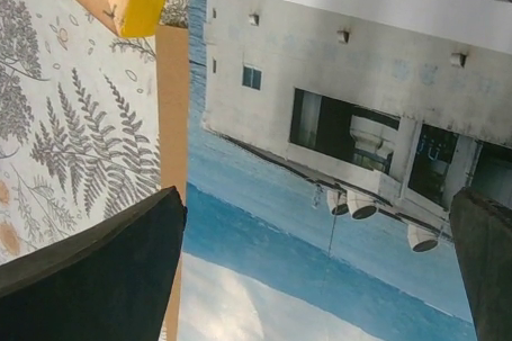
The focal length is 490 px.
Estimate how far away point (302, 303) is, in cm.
21.4
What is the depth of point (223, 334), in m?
0.249
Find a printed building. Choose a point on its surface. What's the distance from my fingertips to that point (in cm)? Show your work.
Where the fingertips would meet: at (316, 199), depth ≈ 14.9 cm
Printed building: at (404, 116), depth ≈ 16.5 cm
Forward = object depth − fingertip depth = 16.5 − 14.9 = 1.6 cm
Right of the fingertips ≈ 3.0 cm
Down from the fingertips ≈ -2.6 cm
Total distance = √(forward² + right² + down²) = √(1.6² + 3.0² + (-2.6)²) = 4.3 cm
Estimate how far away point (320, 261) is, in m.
0.202
